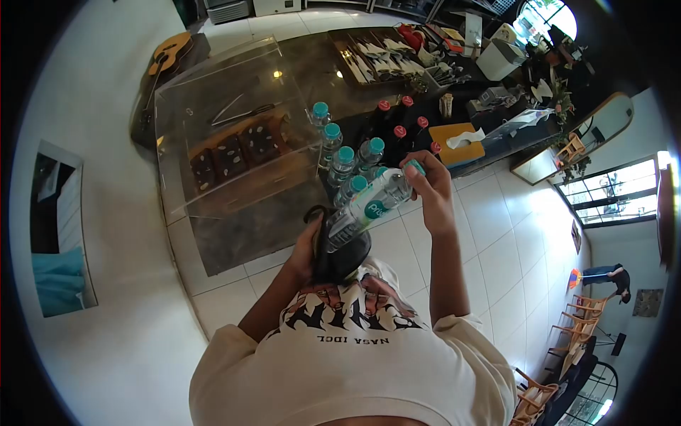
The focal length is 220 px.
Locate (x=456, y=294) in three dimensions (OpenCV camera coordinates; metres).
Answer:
(0.210, 0.143, 0.343)

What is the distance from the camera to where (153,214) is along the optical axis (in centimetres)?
123.3

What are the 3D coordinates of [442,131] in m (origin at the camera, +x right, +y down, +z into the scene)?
(0.312, -0.267, 0.594)

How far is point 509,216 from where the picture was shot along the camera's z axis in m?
1.715

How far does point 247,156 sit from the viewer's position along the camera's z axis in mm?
414

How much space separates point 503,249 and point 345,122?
1.993 meters

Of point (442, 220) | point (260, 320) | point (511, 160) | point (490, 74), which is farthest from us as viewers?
point (511, 160)

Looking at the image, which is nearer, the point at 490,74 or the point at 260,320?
the point at 260,320

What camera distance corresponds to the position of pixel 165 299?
1.005 meters

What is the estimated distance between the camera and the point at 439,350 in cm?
21.3

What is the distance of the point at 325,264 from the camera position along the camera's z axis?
0.378m

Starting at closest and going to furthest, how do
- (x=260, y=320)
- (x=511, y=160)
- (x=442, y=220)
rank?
(x=442, y=220), (x=260, y=320), (x=511, y=160)

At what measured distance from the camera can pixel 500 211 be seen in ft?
5.672

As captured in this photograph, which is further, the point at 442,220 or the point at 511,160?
the point at 511,160

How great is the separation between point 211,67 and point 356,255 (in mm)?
846

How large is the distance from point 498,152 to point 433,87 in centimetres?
41.9

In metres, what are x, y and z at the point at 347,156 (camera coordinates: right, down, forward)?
(0.009, -0.119, 0.421)

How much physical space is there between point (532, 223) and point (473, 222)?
3.323 feet

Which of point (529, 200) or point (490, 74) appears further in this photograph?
point (529, 200)

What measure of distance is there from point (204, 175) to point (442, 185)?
0.459m

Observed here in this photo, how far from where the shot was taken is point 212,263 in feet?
1.795

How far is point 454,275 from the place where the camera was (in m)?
0.336

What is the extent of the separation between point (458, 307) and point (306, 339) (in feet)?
0.962
